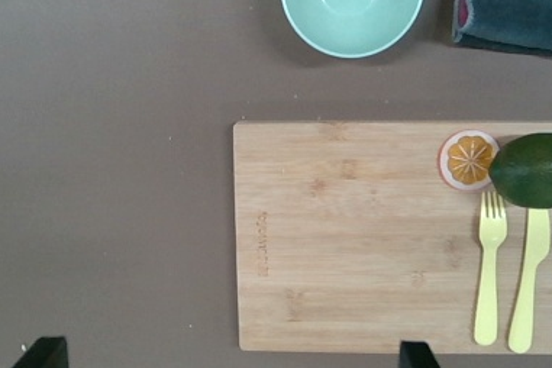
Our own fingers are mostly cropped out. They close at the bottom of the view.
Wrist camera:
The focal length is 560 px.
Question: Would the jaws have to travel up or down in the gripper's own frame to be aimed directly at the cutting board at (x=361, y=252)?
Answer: Down

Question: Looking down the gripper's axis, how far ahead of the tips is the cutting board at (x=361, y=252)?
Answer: 38.1 cm

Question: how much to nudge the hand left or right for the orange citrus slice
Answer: Right by 19.3 cm

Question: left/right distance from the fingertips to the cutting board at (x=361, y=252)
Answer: Right by 9.9 cm

